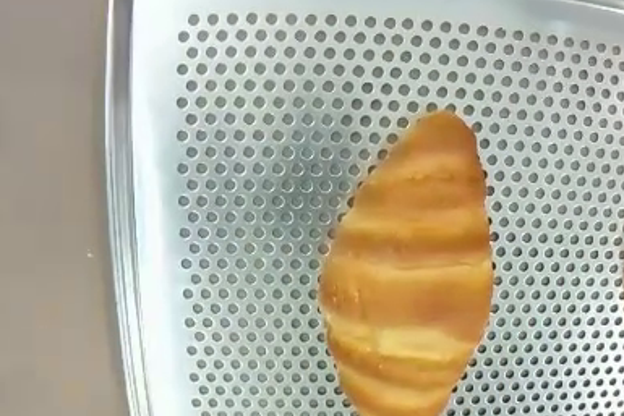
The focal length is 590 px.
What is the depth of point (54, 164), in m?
0.230
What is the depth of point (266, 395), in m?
0.275
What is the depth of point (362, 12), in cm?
22.4
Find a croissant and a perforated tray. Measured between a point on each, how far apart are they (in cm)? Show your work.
Croissant: pixel (409, 279), depth: about 21.6 cm
Perforated tray: pixel (148, 212), depth: about 24.1 cm
Difference in the image plane: about 11.4 cm
Depth difference = 24.1 - 21.6 = 2.5 cm
Straight-line distance = sqrt(difference in the image plane^2 + depth difference^2) = sqrt(11.4^2 + 2.5^2) = 11.7 cm
